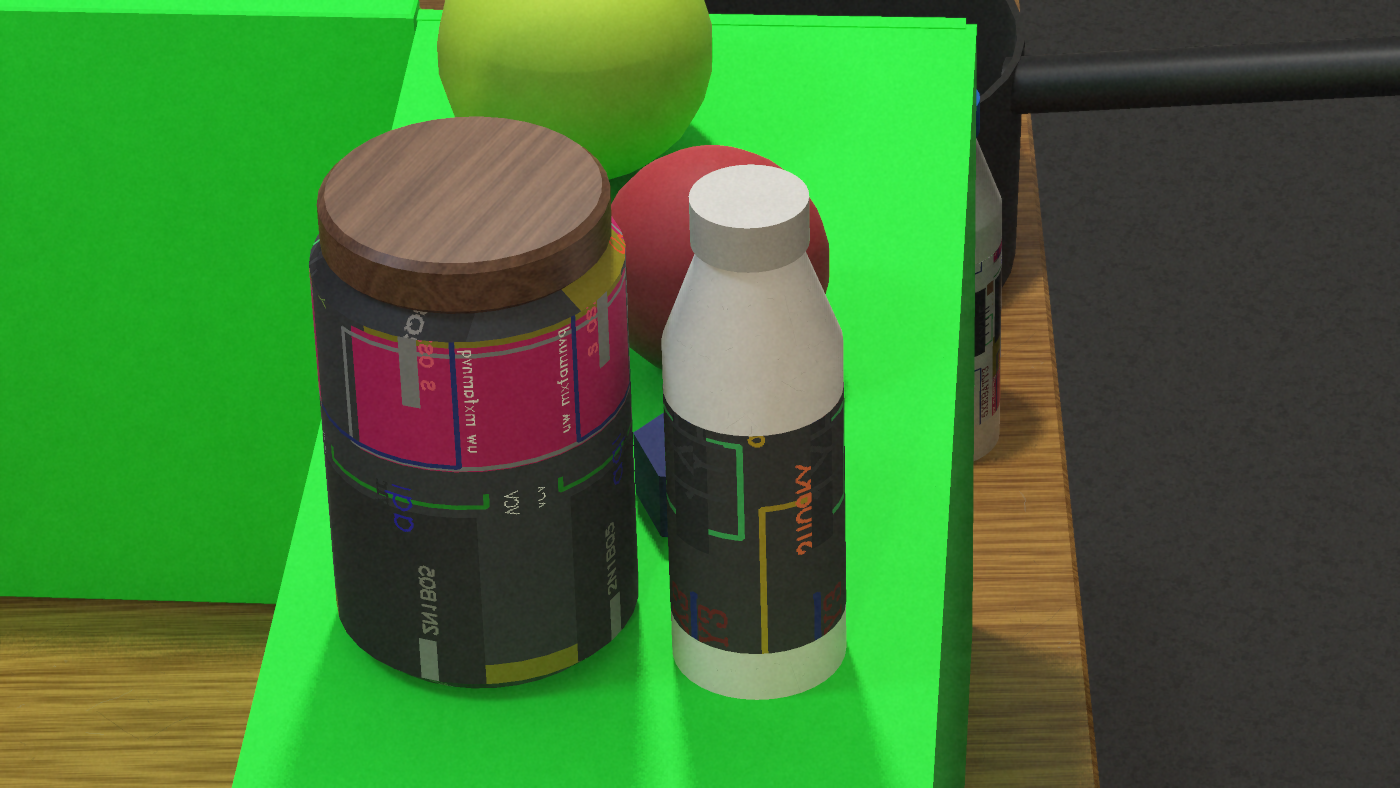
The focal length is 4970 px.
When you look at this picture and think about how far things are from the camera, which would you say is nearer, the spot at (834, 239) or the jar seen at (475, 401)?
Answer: jar seen at (475, 401)
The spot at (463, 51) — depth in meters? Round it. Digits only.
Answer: 1.5
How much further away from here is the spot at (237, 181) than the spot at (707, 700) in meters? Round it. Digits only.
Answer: 0.3
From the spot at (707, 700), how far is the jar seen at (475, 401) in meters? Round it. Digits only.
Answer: 0.1
